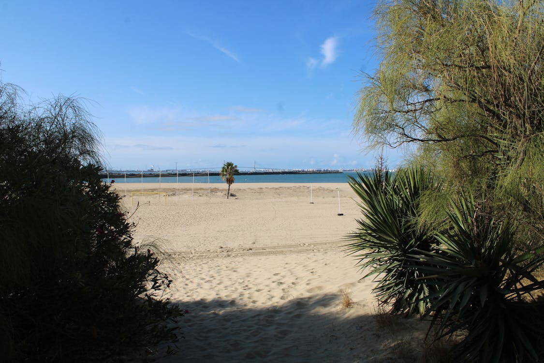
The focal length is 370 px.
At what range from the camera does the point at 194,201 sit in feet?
92.3

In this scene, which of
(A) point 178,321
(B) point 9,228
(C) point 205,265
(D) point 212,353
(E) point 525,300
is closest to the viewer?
(B) point 9,228

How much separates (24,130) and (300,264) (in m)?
6.40

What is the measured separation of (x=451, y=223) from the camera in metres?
3.84

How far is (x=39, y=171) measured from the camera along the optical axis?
275 cm

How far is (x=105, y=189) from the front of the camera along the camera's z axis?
350 cm

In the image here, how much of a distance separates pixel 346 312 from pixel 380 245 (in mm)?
1149

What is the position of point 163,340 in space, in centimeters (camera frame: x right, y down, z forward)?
(-113, 165, 384)

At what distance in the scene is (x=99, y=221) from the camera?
334cm

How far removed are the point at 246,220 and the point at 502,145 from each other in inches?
578

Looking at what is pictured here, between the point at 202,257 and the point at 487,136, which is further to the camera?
the point at 202,257

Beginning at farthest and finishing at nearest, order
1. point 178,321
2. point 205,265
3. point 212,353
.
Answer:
1. point 205,265
2. point 178,321
3. point 212,353

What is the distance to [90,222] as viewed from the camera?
3.13 m

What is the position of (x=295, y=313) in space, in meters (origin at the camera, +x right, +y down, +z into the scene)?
(0.34, 1.93, 5.38)

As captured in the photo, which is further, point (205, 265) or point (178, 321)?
point (205, 265)

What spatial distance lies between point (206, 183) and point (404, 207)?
6686cm

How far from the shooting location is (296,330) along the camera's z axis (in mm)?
4805

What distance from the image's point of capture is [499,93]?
3340mm

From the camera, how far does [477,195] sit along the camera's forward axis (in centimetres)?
373

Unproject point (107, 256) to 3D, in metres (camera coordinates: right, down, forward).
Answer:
(-1.46, 0.66, 3.27)

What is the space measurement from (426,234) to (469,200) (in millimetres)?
624

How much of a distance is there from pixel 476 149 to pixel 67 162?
3953mm

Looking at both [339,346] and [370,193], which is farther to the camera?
[370,193]
